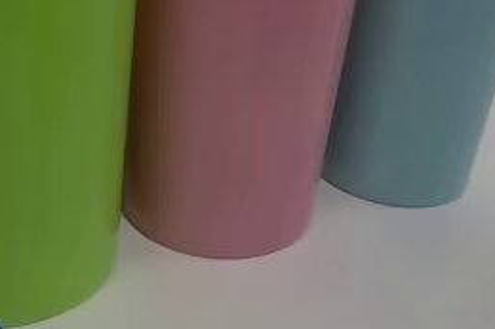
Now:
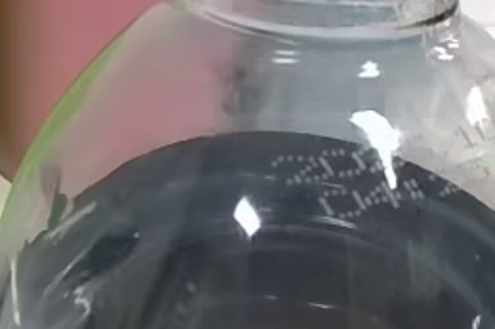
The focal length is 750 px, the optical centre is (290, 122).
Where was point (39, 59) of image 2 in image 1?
[170, 133]
